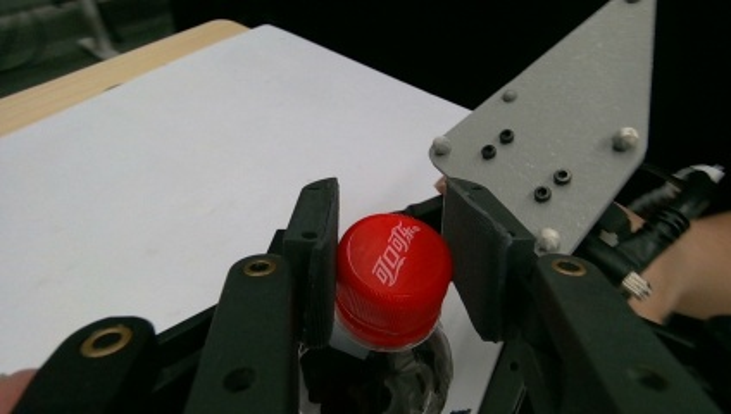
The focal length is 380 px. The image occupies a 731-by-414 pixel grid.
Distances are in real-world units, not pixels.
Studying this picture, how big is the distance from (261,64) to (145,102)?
15.7 cm

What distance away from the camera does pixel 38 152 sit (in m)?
0.357

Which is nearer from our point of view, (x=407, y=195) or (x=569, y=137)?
(x=569, y=137)

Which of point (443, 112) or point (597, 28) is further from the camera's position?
point (443, 112)

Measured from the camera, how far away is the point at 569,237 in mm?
101

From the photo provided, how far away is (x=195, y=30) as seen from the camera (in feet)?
1.913

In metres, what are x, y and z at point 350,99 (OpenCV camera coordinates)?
(-0.019, -0.140, 0.486)

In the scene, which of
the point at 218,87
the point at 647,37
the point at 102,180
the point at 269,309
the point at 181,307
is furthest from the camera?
the point at 218,87

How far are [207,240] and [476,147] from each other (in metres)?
0.266

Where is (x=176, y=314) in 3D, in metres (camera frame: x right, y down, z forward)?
(-0.139, 0.079, 0.274)

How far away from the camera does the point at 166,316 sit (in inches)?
10.73

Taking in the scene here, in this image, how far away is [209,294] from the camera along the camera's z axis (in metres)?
0.288

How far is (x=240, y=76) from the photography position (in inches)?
19.03

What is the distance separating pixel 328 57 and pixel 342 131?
17.2 cm

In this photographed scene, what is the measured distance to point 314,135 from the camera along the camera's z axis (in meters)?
0.428

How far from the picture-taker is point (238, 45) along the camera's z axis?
1.750 ft

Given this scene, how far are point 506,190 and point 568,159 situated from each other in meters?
0.019

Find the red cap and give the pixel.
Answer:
[392, 282]
